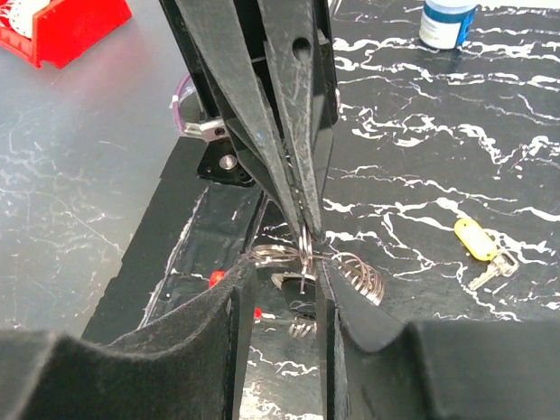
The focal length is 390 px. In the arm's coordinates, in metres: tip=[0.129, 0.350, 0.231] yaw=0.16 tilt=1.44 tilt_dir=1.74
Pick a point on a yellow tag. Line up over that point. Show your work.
Yellow tag: pixel (477, 241)
Going straight down, the gripper lands at: (313, 376)
Gap right in the image ≈ 0.159 m
Gap up in the image ≈ 0.113 m
Image right, in the arm's axes = (cos(yaw), sin(yaw)) = (cos(0.16), sin(0.16)) = (0.987, 0.159)
Image up, in the arm's axes = (-sin(yaw), cos(yaw)) = (-0.159, 0.987)
Move = gap right × image right + gap up × image up = 0.159 × (0.987, 0.159) + 0.113 × (-0.159, 0.987) = (0.139, 0.137) m
Target = tip + move = (0.129, 0.350) + (0.139, 0.137) = (0.268, 0.487) m
Length of the move = √(0.139² + 0.137²) = 0.195 m
Lined up already (within 0.02 m)? 0.195 ≥ 0.02, so no
